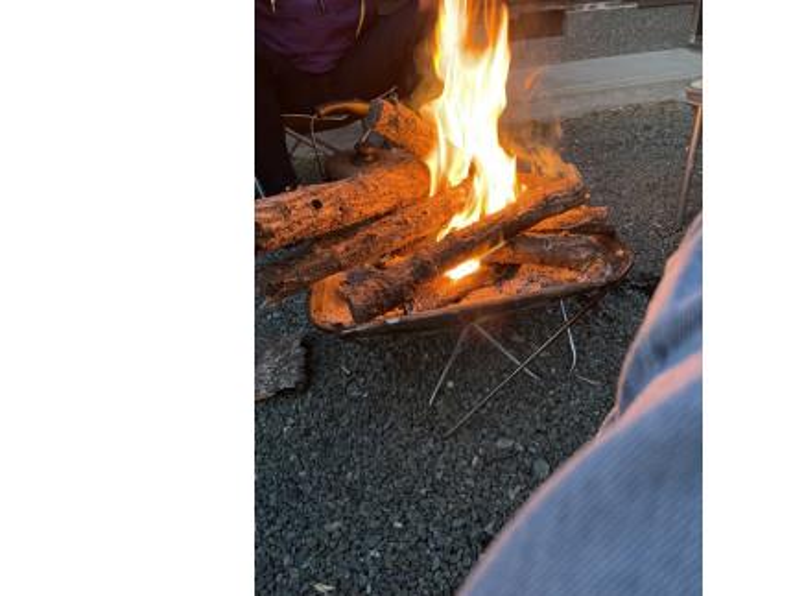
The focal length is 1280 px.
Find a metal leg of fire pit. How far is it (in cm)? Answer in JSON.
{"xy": [526, 362], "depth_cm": 170.4}
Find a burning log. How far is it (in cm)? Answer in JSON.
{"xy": [456, 248], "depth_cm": 171.8}
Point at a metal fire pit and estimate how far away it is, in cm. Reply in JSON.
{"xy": [465, 312], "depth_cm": 158.6}
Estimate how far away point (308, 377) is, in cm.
182.5
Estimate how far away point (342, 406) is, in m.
1.764
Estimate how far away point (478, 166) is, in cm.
191.3
